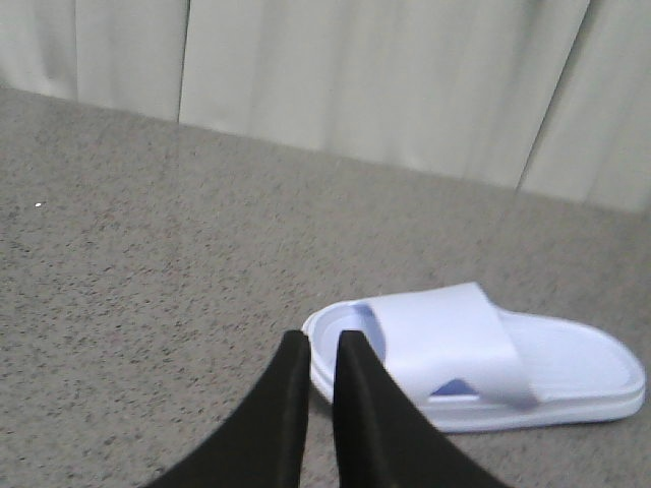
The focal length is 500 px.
- farther from viewpoint point 324,188 vs point 40,471: Point 324,188.
- point 364,453 depth estimate: 7 centimeters.
- range to point 436,193: 59 centimeters.
- point 436,193 to point 295,100 straight line: 20 centimeters.
- depth order point 347,394 vs point 295,100 - farther: Point 295,100.
